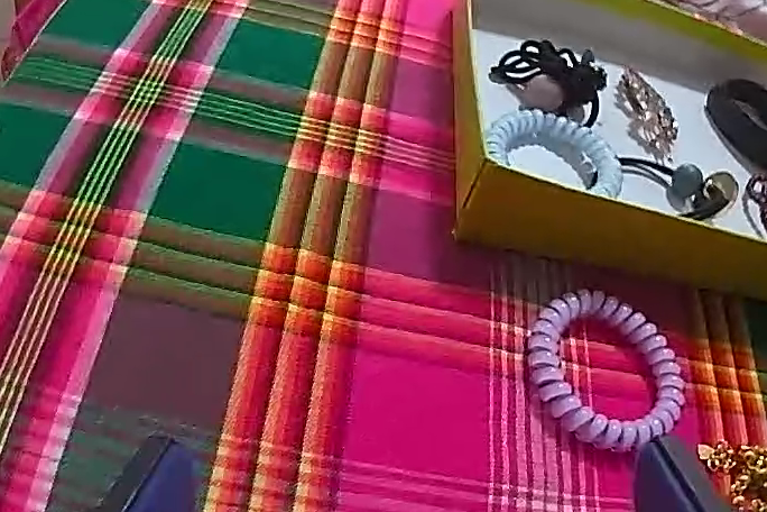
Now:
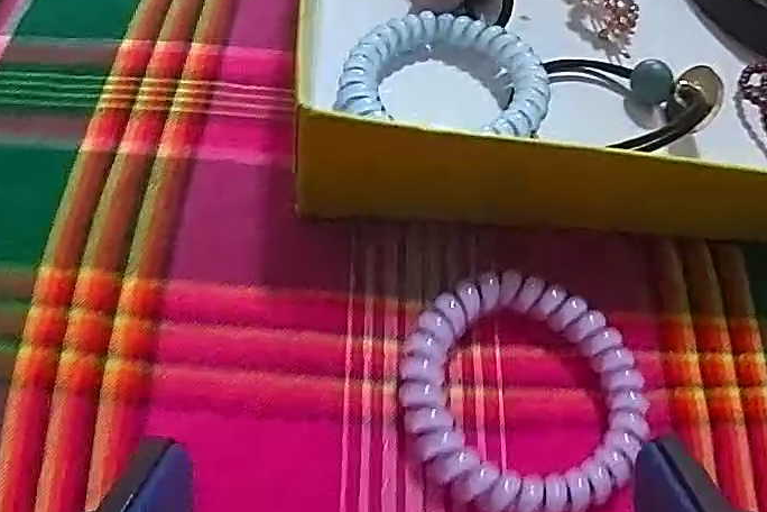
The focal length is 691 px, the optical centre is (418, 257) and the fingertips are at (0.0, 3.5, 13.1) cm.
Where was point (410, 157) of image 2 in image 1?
[547, 205]
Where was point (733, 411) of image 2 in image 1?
[736, 405]
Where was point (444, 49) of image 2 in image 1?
[547, 139]
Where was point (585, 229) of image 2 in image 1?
[639, 273]
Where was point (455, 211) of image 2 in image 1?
[561, 248]
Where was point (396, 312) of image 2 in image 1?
[521, 309]
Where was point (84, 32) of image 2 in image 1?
[275, 77]
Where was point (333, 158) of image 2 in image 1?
[492, 201]
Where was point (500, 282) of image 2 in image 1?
[591, 296]
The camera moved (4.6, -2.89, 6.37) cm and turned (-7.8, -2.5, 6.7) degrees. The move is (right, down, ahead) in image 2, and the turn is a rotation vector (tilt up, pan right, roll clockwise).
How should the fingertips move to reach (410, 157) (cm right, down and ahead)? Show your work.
Same point in image 1: (547, 205)
Lens distortion: small
Without the rotation = (547, 205) rotated by (7.8, 2.5, -6.7) degrees = (569, 91)
Parallax in x = 569 − 410 = 159 px
Pixels from centre = 569 − 418 = 151 px
Depth = (focal length × move right − pixels from centre × move ahead) ÷ parallax = (691 × 4.6 − 151 × 6.37) ÷ 159 = (3178.6 − 961.87) ÷ 159 = 2216.73 ÷ 159 = 13.9 cm
Right of the camera = (x − centre x) × depth ÷ focal length = (410 − 418) × 13.9 ÷ 691 = -0.2 cm
Down from the camera = (y − centre y) × depth ÷ focal length = (157 − 257) × 13.9 ÷ 691 = -2.0 cm
Offset = (right, down, depth) − fingertips = (-0.2, -2.0, 13.9) − (0.0, 3.5, 13.1) = (-0.2, -5.5, 0.8) cm
Between the fingers? no
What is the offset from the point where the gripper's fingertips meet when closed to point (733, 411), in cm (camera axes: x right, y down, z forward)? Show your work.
Same point in image 1: (736, 405)
Lens distortion: noticeable, but triangulation still works here
Without the rotation = (736, 405) rotated by (7.8, 2.5, -6.7) degrees = (778, 271)
Parallax in y = 271 − 411 = -140 px
Pixels from centre = 271 − 257 = 14 px
Depth = (focal length × move down − pixels from centre × move ahead) ÷ parallax = (691 × (-2.89) − 14 × 6.37) ÷ (-140) = (-1996.99 − 89.18) ÷ (-140) = -2086.17 ÷ (-140) = 14.9 cm
Right of the camera ≈ 7.5 cm
Down from the camera ≈ 3.6 cm
Offset = (right, down, depth) − fingertips = (7.5, 3.6, 14.9) − (0.0, 3.5, 13.1) = (7.5, 0.1, 1.8) cm
Between the fingers? no
